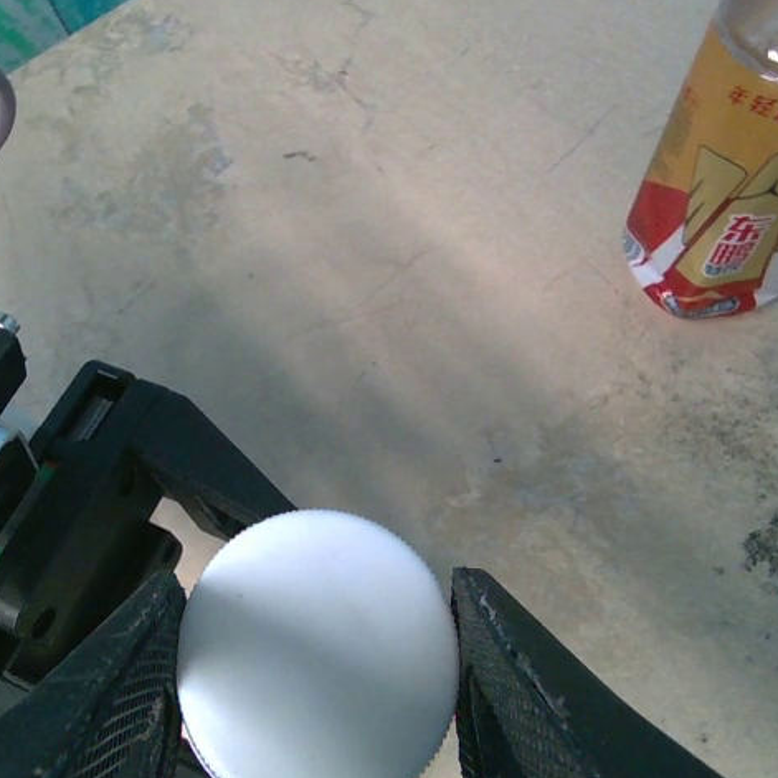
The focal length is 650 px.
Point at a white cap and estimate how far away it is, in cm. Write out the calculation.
Location: (317, 659)
Edge pixels: (179, 647), (456, 647)
Span in the image = 456 − 179 = 277 px
Physical span ≈ 3.7 cm
Distance from the camera = focal length × physical span / span in the image = 650 × 3.7 / 277 = 8.7 cm
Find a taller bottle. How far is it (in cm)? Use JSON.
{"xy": [735, 197], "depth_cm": 24.2}
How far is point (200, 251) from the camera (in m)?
0.400
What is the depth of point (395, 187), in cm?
39.2
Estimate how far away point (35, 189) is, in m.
0.456
